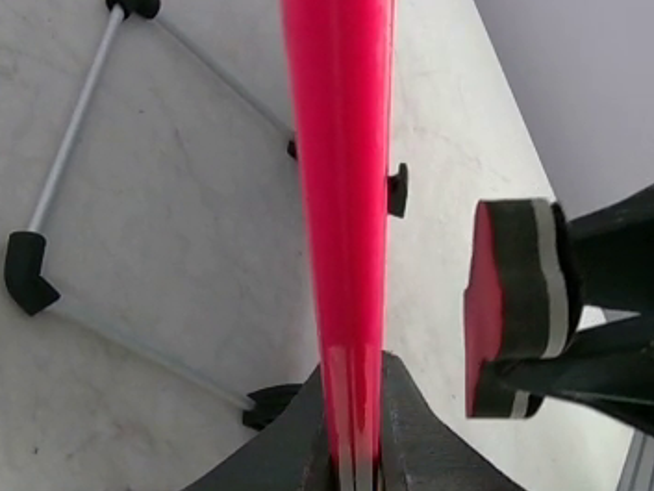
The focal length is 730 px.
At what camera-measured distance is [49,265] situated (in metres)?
0.237

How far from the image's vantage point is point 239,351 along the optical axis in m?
0.293

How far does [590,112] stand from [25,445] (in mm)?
694

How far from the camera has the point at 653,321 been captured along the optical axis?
0.171 m

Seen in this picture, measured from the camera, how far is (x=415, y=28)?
58.5cm

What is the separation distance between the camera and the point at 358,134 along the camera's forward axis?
0.209ft

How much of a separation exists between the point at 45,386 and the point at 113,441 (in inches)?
1.12

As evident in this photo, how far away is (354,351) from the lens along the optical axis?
8.2 cm

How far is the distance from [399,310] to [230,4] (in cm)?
18.3

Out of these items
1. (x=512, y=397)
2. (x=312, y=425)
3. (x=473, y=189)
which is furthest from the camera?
(x=473, y=189)

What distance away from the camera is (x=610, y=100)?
0.752 meters

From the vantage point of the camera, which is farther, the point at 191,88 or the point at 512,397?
the point at 191,88

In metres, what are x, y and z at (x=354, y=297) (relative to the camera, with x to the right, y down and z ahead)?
(0.003, 0.006, 0.076)

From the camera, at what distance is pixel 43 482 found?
209mm

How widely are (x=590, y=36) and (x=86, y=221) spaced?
64.3cm

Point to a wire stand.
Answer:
(26, 269)

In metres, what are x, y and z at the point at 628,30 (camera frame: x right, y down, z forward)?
(0.306, -0.217, 0.731)

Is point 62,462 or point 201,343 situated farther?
point 201,343
